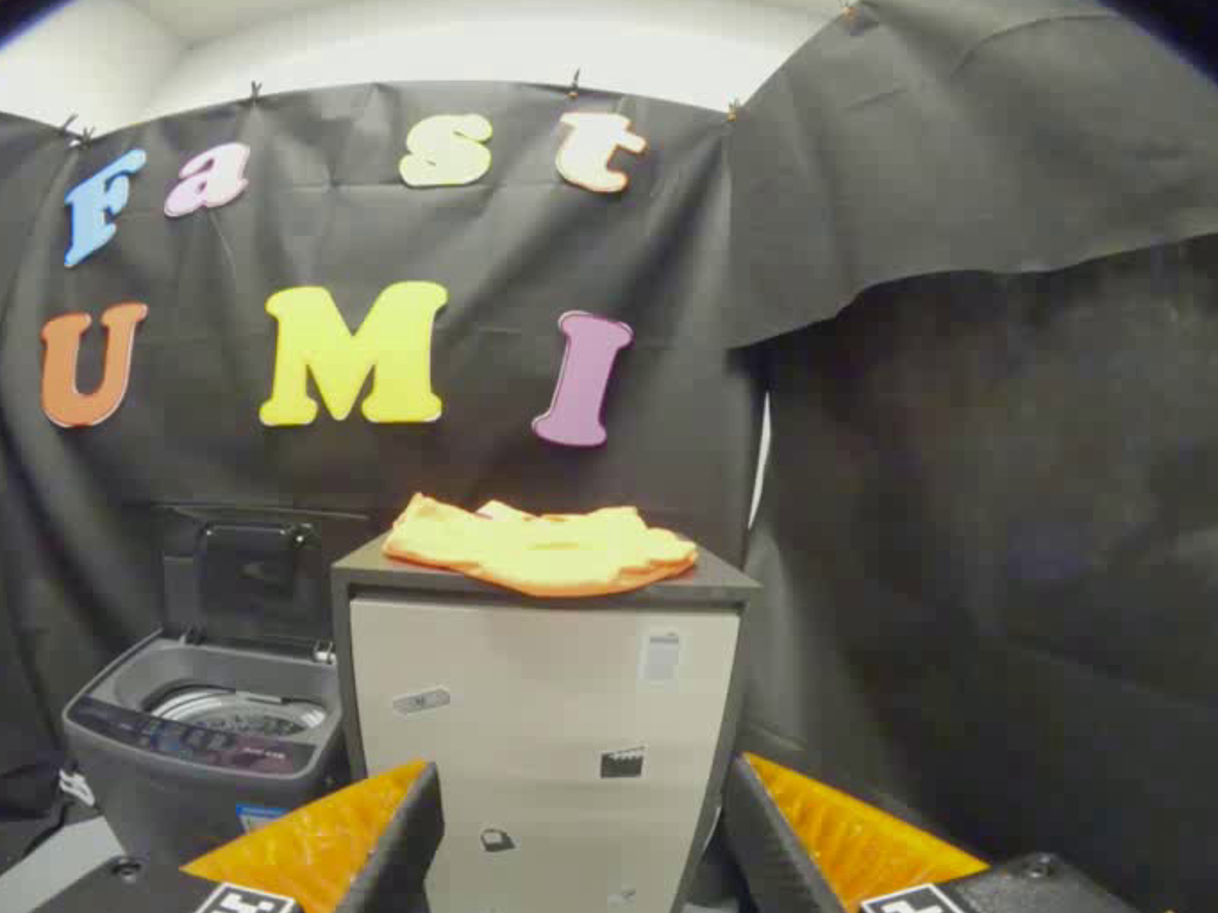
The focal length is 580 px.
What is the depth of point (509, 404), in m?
1.06
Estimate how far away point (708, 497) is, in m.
1.11
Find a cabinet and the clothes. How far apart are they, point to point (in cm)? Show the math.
Cabinet: at (543, 787), depth: about 54.6 cm
Clothes: at (540, 547), depth: about 54.2 cm
Gap across the image: about 28.5 cm
Depth gap = 54.6 - 54.2 = 0.4 cm
Distance = sqrt(gap across the image^2 + depth gap^2) = sqrt(28.5^2 + 0.4^2) = 28.5 cm
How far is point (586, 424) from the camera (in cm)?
110.0
